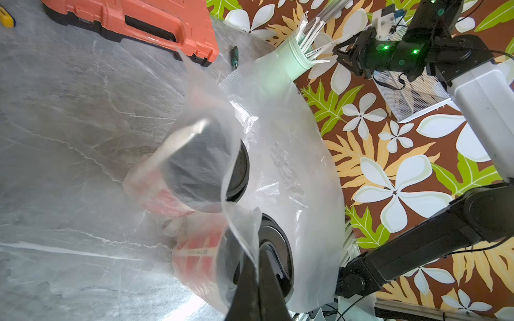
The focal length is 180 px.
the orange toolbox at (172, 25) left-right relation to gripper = left
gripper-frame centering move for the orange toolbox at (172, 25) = left 16 cm, up 15 cm
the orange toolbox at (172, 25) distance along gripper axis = 36 cm
